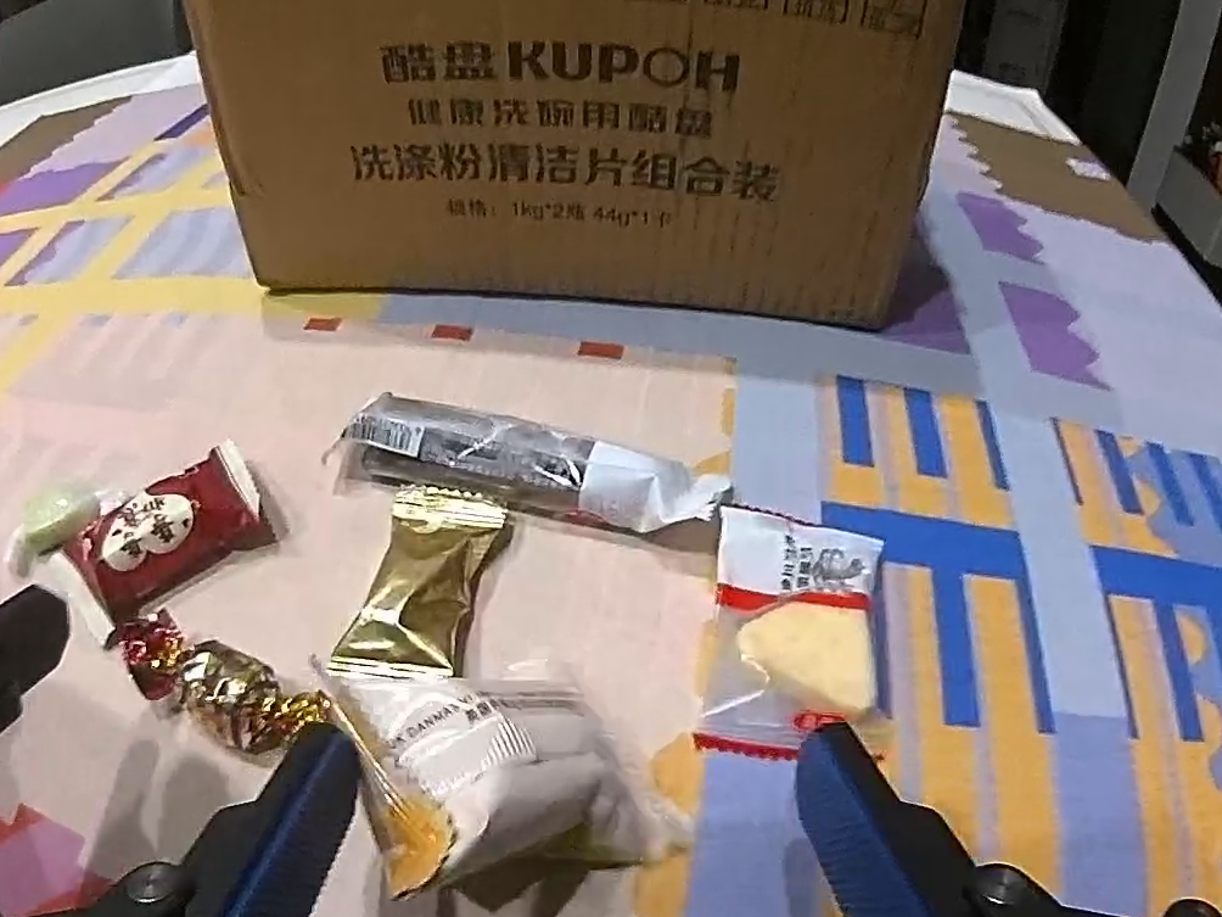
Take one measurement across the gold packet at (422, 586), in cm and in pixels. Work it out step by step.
Real span ≈ 2.3 cm
Edge pixels: (377, 571), (472, 604)
Span in pixels = √((472 - 377)² + (604 - 571)²) = 101 px
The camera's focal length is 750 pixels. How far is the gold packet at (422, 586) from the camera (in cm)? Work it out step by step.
Distance from the camera = focal length × real span / span in pixels = 750 × 2.3 / 101 = 17.1 cm
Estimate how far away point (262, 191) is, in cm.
22.2
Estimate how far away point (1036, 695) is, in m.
0.156
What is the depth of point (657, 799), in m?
0.145
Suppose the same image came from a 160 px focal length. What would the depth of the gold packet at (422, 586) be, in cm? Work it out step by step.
Distance from the camera = focal length × real span / span in pixels = 160 × 2.3 / 101 = 3.6 cm
